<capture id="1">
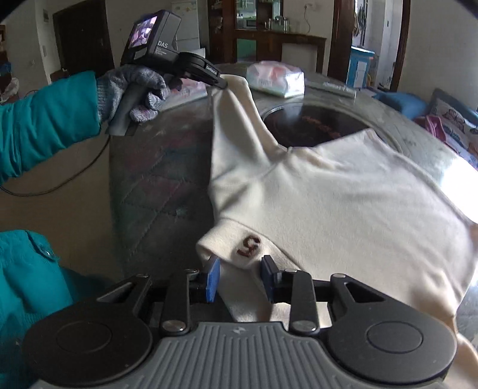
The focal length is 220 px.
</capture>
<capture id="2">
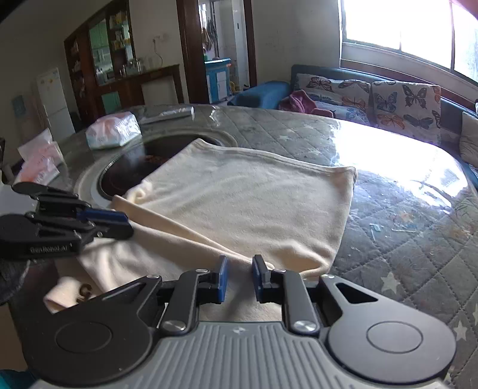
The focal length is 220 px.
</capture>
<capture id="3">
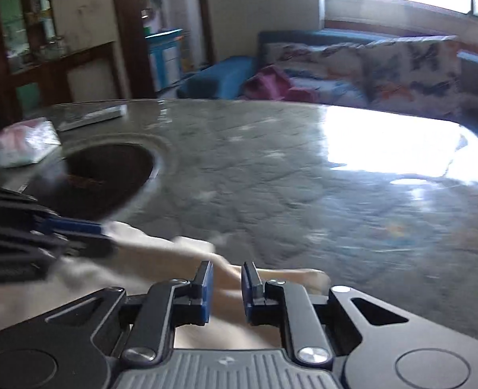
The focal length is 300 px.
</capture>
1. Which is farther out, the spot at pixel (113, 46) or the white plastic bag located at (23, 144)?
It's the spot at pixel (113, 46).
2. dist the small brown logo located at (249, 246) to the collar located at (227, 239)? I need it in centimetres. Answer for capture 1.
Around 1.8 centimeters, point to point.
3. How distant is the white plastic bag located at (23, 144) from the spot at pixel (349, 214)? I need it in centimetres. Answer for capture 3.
roughly 52.3 centimeters
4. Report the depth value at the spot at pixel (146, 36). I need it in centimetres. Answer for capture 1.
It's about 22.1 centimeters away.
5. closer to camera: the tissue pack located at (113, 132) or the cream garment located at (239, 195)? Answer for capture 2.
The cream garment is nearer.
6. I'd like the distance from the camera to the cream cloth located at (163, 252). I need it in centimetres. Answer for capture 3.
The depth is 21.6 centimeters.
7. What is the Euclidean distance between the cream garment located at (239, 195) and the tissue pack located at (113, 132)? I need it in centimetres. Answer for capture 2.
Just about 36.6 centimeters.
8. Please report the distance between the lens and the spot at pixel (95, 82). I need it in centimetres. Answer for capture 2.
Around 316.9 centimeters.
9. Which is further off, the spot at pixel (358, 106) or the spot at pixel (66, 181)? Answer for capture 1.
That's the spot at pixel (66, 181).
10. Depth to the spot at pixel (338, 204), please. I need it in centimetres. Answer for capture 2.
24.2 centimeters.
